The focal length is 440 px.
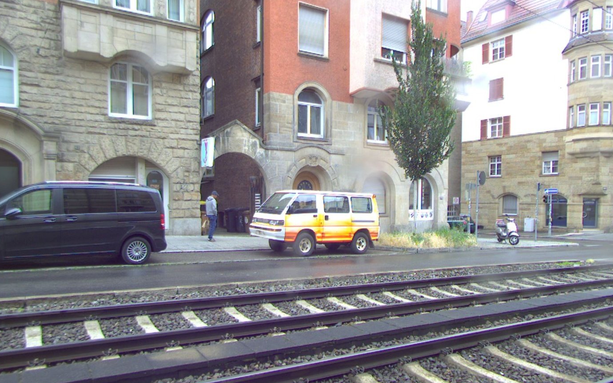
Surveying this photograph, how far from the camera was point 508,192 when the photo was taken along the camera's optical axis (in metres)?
38.6

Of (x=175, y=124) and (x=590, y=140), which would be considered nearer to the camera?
(x=175, y=124)

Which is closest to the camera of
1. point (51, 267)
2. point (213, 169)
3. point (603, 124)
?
point (51, 267)

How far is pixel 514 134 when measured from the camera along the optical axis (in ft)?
124

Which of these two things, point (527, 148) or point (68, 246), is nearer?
point (68, 246)

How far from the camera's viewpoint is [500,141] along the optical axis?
39.0 metres

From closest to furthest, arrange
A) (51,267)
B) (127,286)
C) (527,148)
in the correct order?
(51,267)
(127,286)
(527,148)

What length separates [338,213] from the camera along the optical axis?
45.5ft

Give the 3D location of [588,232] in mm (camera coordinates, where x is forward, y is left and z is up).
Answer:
(31082, -19359, -2761)

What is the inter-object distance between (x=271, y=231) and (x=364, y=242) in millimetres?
3595

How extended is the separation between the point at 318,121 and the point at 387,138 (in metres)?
3.38

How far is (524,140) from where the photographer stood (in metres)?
37.3

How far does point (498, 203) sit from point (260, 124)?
28279 millimetres

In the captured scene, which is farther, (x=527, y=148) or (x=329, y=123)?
(x=527, y=148)

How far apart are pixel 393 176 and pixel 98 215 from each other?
14.9 m

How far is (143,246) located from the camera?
10430 millimetres

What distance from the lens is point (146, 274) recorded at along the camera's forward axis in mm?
8612

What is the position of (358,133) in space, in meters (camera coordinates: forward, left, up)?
(20.45, -2.37, 2.56)

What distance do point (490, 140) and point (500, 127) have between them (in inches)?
53.7

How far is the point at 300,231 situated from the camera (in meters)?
13.1

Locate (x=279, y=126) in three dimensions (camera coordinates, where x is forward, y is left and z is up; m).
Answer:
(18.10, 1.15, 2.56)

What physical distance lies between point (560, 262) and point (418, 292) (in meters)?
7.21

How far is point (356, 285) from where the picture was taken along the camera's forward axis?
27.0ft
